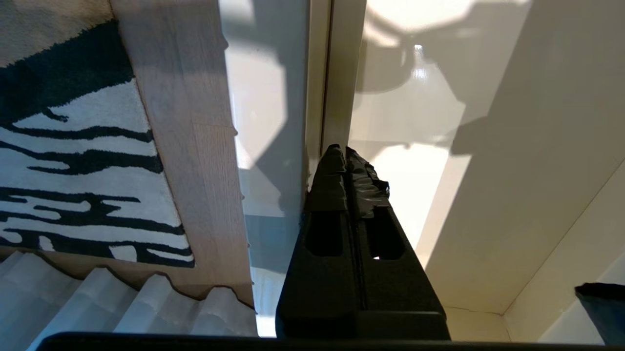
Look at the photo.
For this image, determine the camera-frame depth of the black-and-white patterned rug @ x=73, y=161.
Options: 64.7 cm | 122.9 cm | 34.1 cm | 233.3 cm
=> 64.7 cm
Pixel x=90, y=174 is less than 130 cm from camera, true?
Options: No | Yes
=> Yes
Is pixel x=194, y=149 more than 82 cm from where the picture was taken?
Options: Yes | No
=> No
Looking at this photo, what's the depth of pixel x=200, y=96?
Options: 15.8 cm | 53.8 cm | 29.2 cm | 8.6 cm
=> 53.8 cm
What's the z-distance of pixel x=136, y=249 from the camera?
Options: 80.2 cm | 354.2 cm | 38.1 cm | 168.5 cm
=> 80.2 cm
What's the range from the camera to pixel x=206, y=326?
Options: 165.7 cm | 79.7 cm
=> 79.7 cm
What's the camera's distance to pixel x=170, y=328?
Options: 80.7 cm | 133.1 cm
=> 80.7 cm
